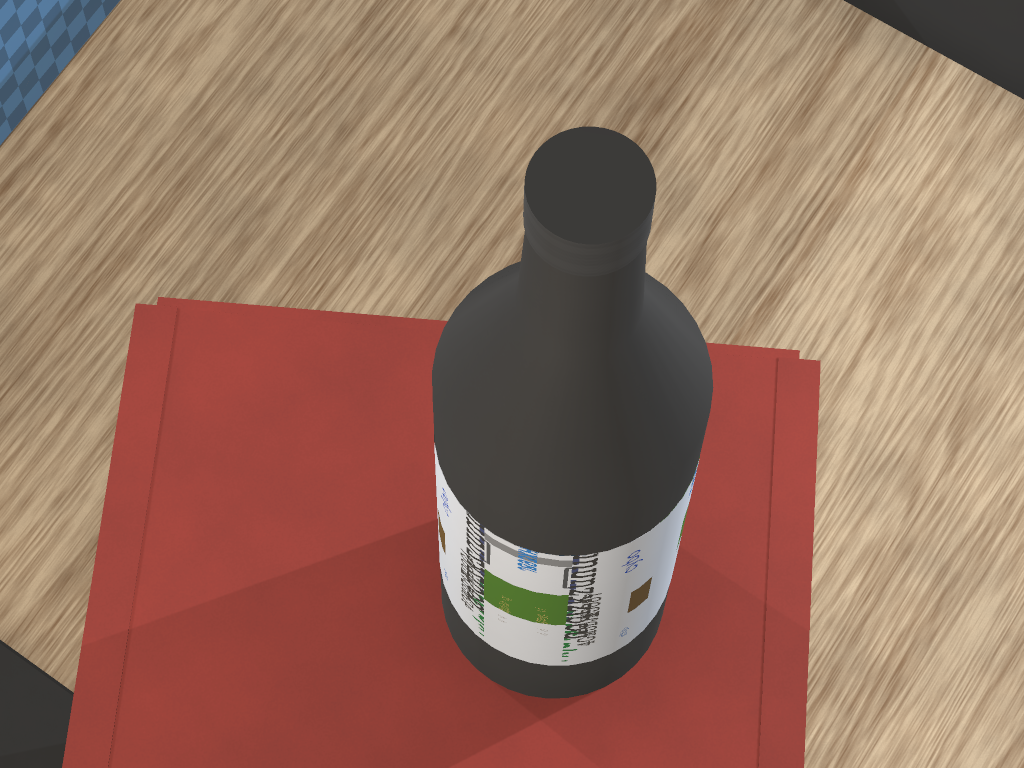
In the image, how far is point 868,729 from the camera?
54.66 inches

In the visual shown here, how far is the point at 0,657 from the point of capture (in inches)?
54.55

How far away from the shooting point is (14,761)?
1.363 metres

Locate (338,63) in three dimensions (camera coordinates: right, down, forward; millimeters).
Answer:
(-109, -202, 1548)

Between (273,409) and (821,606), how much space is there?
62.6cm

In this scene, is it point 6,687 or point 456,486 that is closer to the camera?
point 456,486

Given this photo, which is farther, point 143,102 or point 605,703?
point 143,102

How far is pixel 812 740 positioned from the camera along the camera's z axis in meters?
1.386

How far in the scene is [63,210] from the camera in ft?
4.942

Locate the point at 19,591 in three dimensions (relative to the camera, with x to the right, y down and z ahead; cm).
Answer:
(-28.3, 11.9, 141.3)

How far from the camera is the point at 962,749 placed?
1.385m

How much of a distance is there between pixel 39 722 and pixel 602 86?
0.522 metres

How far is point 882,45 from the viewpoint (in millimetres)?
1558

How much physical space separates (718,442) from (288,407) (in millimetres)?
151

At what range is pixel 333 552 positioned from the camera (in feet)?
2.756

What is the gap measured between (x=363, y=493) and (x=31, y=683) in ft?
1.933

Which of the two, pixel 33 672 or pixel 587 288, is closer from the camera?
pixel 587 288
